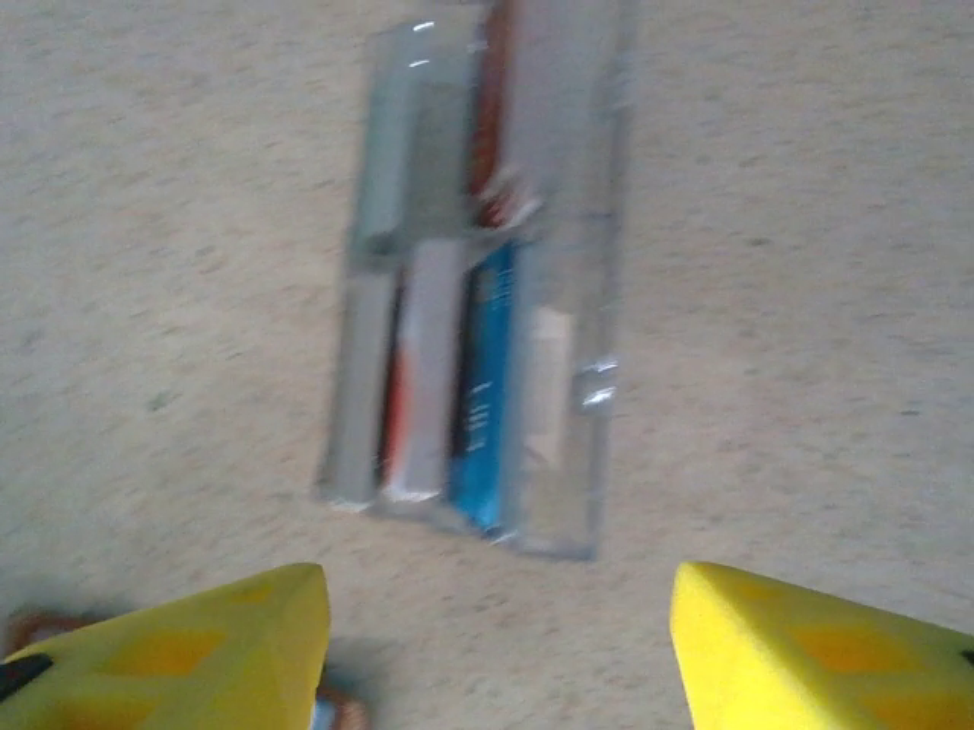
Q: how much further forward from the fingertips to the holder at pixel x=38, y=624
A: 10.9 centimeters
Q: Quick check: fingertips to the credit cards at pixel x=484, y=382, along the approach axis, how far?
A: 10.0 centimeters
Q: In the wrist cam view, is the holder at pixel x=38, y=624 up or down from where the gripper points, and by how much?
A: down 13.6 centimeters
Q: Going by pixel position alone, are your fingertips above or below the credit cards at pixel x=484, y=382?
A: below
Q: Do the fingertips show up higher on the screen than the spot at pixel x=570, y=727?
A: yes
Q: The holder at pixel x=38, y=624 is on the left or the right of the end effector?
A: left
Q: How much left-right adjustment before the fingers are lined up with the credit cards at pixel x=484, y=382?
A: left 0.3 centimeters
